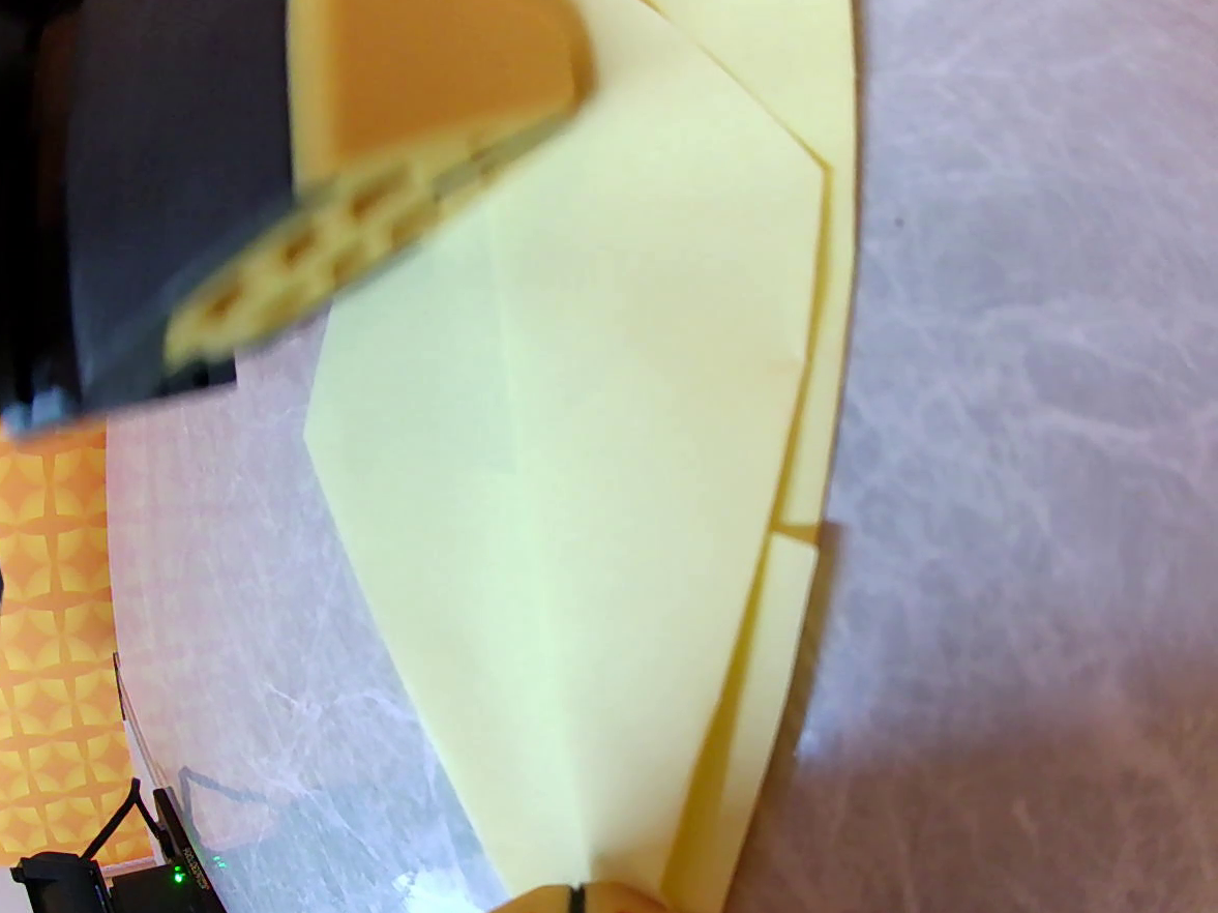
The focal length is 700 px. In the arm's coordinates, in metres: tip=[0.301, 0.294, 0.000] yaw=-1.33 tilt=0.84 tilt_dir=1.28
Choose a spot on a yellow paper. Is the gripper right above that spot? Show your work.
Yellow paper: pixel (553, 410)
Where the gripper would land: (596, 884)
Error right in the picture ≈ -0.004 m
Error up in the picture ≈ 0.066 m
Picture right, in the arm's axes = (cos(yaw), sin(yaw)) = (cos(-1.33), sin(-1.33)) = (0.238, -0.971)
Picture up, in the arm's axes = (-sin(yaw), cos(yaw)) = (0.971, 0.238)
Move = error right × picture right + error up × picture up = -0.004 × (0.238, -0.971) + 0.066 × (0.971, 0.238) = (0.063, 0.020) m
Target = tip + move = (0.301, 0.294) + (0.063, 0.020) = (0.364, 0.314) m
Distance to move = √(0.063² + 0.020²) = 0.066 m
Lined up (within 0.02 m)? 0.066 ≥ 0.02, so no
